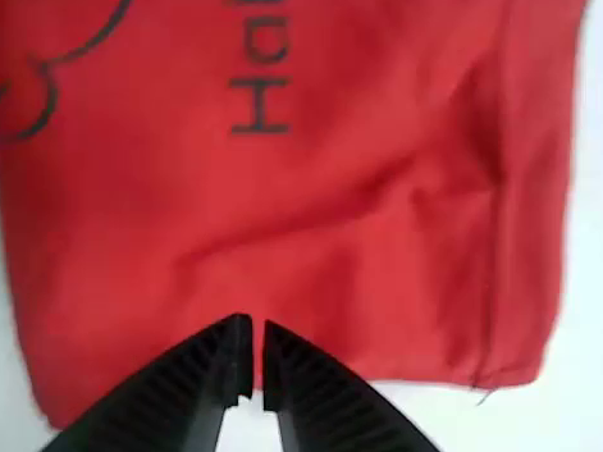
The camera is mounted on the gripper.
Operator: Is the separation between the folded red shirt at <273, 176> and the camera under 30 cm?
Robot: yes
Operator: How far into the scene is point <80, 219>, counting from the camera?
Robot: 15 cm
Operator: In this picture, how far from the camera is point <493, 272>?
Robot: 17 cm
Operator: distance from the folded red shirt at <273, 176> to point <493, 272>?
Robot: 7 cm
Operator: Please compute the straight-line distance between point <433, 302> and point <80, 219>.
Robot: 10 cm
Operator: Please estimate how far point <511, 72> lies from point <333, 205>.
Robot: 6 cm
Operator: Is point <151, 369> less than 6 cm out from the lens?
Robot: no
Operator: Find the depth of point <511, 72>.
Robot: 16 cm
